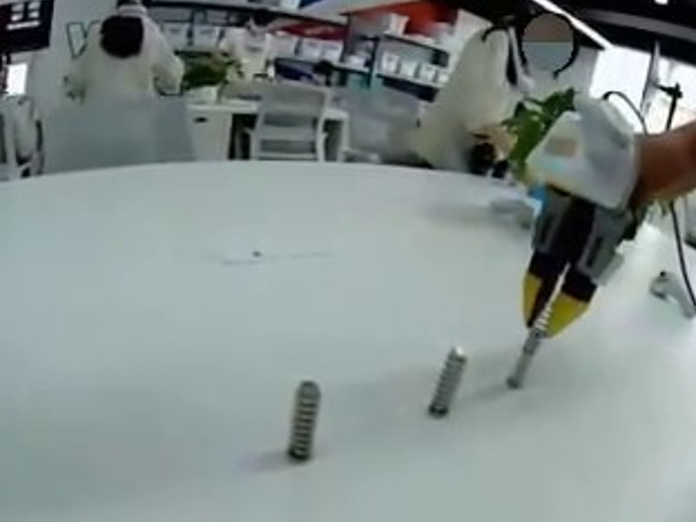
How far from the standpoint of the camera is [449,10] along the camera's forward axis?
5.775 metres

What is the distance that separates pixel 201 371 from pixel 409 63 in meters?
5.948

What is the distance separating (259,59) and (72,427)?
454.6cm

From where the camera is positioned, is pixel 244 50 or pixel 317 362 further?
pixel 244 50

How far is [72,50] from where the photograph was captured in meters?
4.301

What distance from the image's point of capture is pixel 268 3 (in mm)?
5037

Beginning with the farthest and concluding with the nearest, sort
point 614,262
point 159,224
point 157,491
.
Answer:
point 159,224
point 614,262
point 157,491

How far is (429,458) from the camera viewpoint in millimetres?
306

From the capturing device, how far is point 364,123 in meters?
3.087

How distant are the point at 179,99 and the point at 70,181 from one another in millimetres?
480

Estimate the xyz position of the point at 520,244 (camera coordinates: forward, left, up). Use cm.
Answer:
(89.8, -34.1, 4.3)

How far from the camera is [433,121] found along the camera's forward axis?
179.2cm

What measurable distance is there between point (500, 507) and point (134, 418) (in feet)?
0.861

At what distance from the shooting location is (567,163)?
307 mm

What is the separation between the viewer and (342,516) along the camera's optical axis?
0.248 meters

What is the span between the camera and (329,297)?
51.9 centimetres

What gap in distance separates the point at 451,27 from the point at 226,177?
5999 mm

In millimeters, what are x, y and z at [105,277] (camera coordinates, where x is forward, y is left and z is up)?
(486, 273, -8)

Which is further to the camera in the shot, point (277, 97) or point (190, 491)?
point (277, 97)

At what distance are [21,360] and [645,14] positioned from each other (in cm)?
619.4

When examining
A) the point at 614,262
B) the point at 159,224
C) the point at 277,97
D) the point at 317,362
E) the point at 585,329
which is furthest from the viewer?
the point at 277,97

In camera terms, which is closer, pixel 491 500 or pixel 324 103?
pixel 491 500

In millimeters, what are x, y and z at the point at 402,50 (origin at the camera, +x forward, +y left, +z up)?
(5556, -653, 2715)
